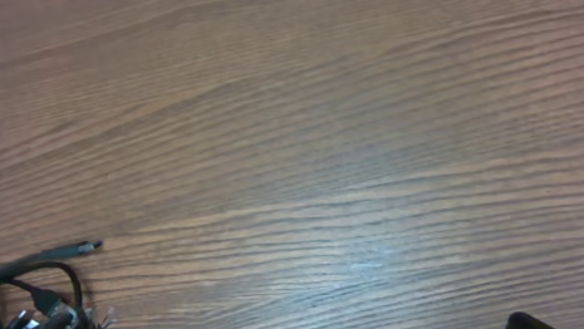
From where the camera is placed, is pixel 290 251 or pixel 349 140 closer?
pixel 290 251

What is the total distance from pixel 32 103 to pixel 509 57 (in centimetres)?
44.1

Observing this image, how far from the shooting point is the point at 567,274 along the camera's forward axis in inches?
10.18

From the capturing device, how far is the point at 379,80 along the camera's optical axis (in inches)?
13.47

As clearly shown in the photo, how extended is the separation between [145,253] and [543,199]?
302 mm

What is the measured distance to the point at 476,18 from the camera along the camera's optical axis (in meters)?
0.347

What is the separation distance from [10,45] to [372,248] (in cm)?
43.4

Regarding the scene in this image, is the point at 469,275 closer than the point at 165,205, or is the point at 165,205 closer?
the point at 469,275

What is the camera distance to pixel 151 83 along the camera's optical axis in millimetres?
390

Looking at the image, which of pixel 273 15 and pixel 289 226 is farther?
pixel 273 15

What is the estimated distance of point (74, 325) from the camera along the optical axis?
0.087m

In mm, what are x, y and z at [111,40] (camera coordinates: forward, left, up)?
(421, 182, 125)

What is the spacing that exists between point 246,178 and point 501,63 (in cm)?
22.7

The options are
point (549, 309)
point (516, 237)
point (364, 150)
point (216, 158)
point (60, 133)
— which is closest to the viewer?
point (549, 309)

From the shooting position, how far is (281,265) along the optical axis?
300mm

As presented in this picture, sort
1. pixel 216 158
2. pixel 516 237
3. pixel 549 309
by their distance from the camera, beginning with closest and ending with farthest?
pixel 549 309 → pixel 516 237 → pixel 216 158

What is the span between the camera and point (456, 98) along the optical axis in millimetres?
322

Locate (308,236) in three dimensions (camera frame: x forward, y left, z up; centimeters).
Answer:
(30.4, -1.2, -5.4)

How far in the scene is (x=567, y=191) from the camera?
0.913 ft

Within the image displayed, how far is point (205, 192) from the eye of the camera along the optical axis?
33.5cm

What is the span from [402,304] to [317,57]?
8.59 inches

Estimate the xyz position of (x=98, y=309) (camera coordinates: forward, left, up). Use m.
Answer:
(0.315, 0.150, -0.113)

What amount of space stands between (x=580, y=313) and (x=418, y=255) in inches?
4.17
